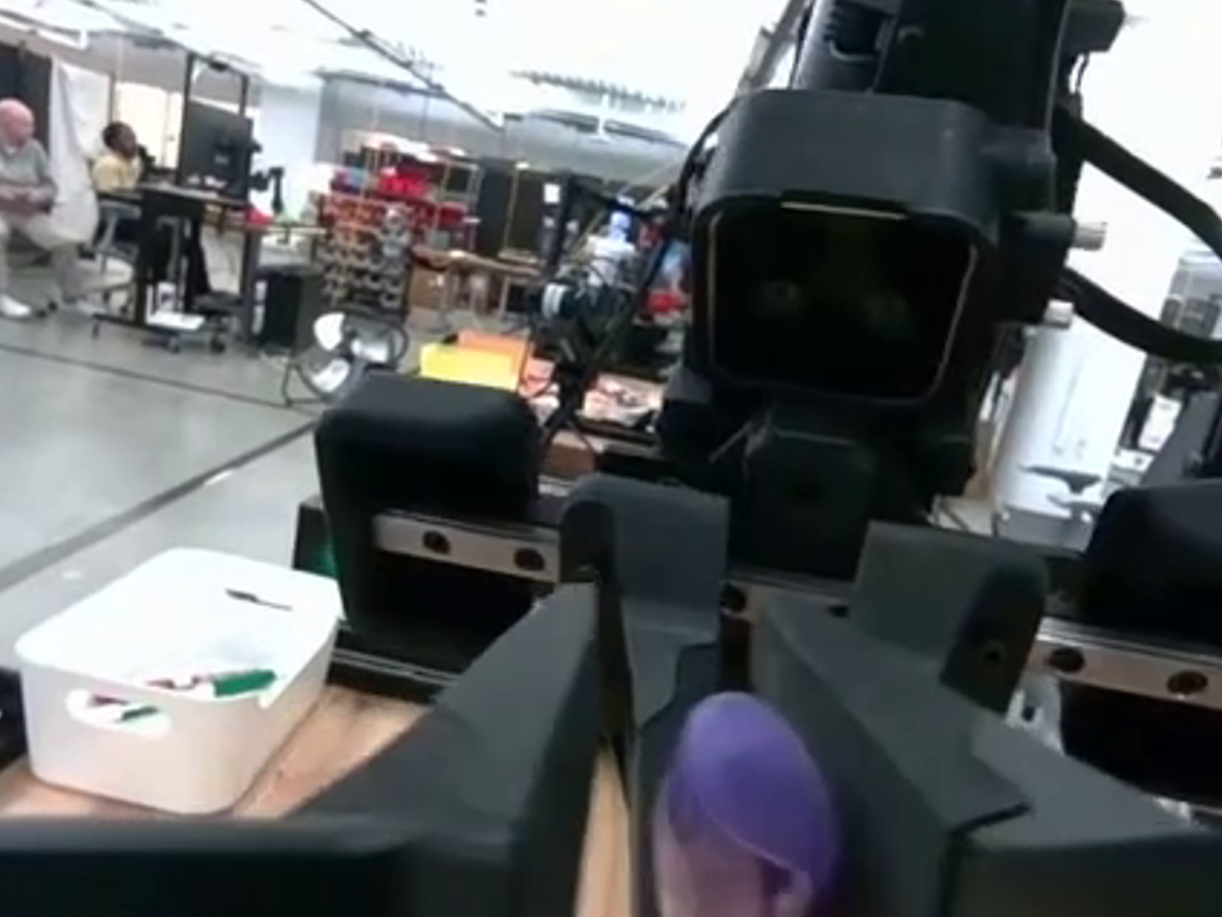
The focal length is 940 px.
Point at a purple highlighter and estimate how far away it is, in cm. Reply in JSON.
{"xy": [745, 829], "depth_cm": 7.8}
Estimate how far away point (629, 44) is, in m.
5.528
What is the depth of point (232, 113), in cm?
571.4
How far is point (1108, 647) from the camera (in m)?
0.160
